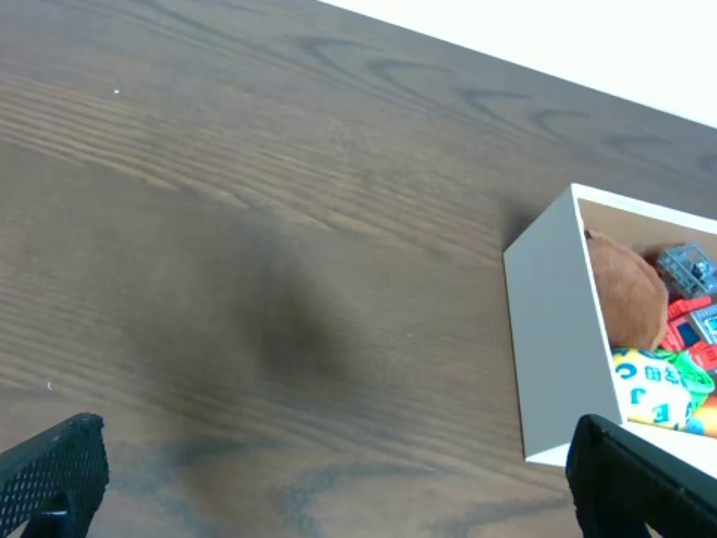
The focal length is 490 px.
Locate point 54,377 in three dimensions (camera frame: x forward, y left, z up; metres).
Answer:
(0.295, 0.193, -0.069)

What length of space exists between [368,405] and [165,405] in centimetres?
13.9

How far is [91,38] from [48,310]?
0.297 metres

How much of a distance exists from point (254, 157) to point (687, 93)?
59.3cm

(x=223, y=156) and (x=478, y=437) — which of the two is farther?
(x=223, y=156)

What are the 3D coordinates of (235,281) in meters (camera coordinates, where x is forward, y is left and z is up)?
(0.368, 0.095, -0.010)

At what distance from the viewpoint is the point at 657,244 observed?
1.383ft

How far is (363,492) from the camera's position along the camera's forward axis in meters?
0.317

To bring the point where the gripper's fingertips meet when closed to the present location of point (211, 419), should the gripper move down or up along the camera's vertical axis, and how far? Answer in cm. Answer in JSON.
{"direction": "down", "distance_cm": 6.4}

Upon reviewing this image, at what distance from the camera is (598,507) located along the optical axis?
0.296ft

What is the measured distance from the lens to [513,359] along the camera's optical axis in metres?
0.406

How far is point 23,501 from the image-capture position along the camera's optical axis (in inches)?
2.73

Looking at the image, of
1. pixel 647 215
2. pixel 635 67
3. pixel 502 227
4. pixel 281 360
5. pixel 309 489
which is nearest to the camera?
pixel 309 489

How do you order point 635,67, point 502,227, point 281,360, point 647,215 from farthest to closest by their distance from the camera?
point 635,67 → point 502,227 → point 647,215 → point 281,360

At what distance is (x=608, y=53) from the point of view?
623mm

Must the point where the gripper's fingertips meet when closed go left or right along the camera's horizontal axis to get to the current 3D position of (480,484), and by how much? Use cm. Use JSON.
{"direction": "right", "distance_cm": 9.1}

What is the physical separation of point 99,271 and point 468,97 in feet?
1.455

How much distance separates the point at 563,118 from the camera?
0.609m

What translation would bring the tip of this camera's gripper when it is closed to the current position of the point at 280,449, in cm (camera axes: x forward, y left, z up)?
(22.0, 4.5, -8.4)

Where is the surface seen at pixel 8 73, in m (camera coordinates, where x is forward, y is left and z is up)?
(0.406, 0.309, 0.172)

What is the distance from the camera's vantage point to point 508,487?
34.7 centimetres

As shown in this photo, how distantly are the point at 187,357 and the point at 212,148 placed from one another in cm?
19.8

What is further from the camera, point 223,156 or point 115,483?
point 223,156

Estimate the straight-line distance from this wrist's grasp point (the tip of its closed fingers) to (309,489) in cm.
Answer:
23.9

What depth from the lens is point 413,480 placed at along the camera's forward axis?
330mm

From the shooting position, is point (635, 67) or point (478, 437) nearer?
point (478, 437)

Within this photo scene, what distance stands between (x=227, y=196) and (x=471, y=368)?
0.802 ft
